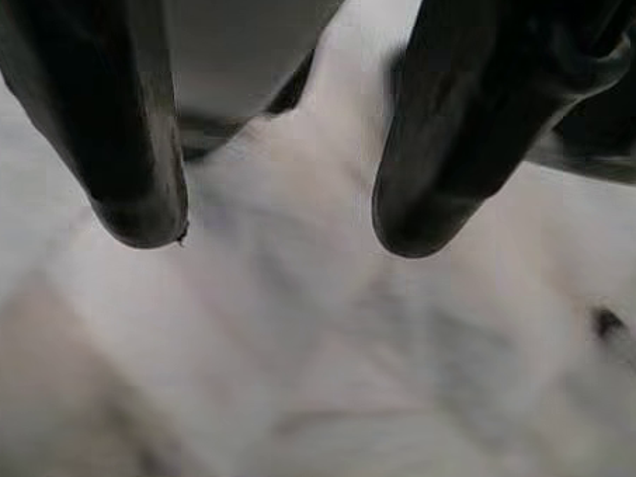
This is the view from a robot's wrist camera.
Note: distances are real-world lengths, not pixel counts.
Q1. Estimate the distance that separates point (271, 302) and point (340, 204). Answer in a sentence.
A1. A string stretched from point (271, 302) to point (340, 204) would measure 5.2 inches.

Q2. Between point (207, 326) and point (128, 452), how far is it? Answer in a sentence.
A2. A string stretched from point (128, 452) to point (207, 326) would measure 6.2 inches.

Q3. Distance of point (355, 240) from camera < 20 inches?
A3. No

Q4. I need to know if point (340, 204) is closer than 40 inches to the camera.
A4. Yes

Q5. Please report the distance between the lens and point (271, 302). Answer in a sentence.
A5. Point (271, 302) is at a depth of 23.7 inches.

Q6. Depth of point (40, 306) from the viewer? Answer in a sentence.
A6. The photo places point (40, 306) at a depth of 21.4 inches.

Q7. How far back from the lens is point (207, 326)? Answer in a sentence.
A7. The scene depth at point (207, 326) is 23.0 inches.

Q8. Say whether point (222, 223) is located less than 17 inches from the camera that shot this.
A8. No

